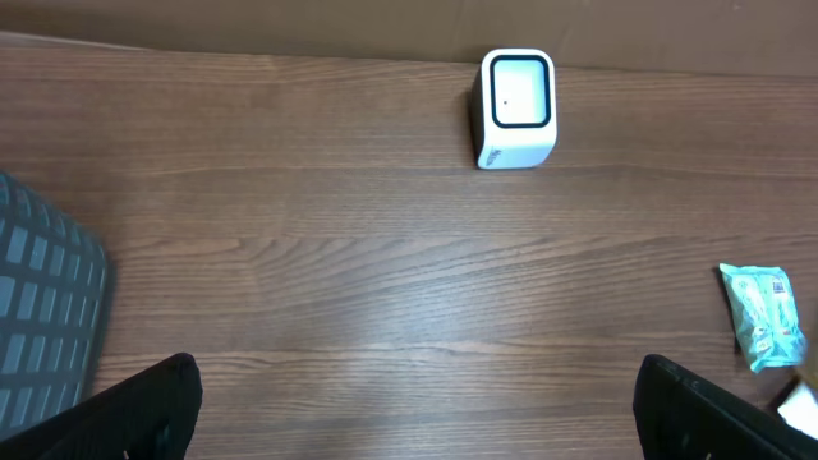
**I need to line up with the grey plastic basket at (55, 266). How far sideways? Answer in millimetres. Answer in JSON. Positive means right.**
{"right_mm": -284}

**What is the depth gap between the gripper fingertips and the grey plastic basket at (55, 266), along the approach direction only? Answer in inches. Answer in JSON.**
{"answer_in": 8}

